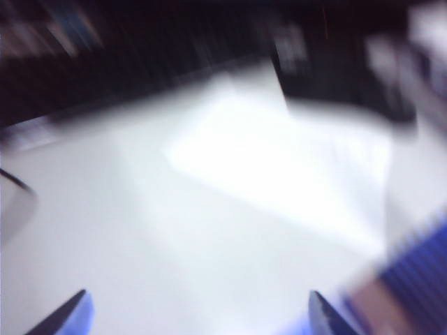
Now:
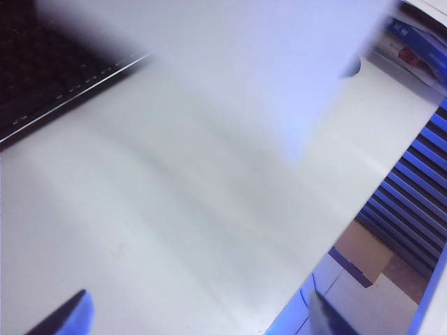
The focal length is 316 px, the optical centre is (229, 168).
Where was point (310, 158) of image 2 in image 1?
[355, 196]
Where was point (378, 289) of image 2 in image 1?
out of view
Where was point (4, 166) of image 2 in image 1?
[89, 138]
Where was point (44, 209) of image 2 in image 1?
[113, 181]
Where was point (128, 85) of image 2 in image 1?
[202, 97]
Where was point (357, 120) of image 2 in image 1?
[407, 174]
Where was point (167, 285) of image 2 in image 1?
[204, 273]
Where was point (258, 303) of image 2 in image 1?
[283, 314]
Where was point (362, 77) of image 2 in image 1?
[416, 137]
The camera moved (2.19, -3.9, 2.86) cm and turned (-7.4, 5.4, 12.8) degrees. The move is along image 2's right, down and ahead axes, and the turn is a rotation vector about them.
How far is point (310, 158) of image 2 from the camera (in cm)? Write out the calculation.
In image 1: (355, 196)
Lens distortion: small
Without the rotation = (355, 196) rotated by (7.4, -5.4, -12.8) degrees = (321, 131)
Disparity in y = 131 − 158 = -27 px
Pixels from centre = 131 − 168 = -37 px
Depth = (focal length × move down − pixels from centre × move ahead) ÷ disparity = (316 × (-3.9) − (-37) × 2.86) ÷ (-27) = (-1232.4 − (-105.82)) ÷ (-27) = -1126.58 ÷ (-27) = 41.7 cm
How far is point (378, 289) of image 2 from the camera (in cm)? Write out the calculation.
In image 1: out of view, so can't triangulate
Depth ≈ 118.9 cm
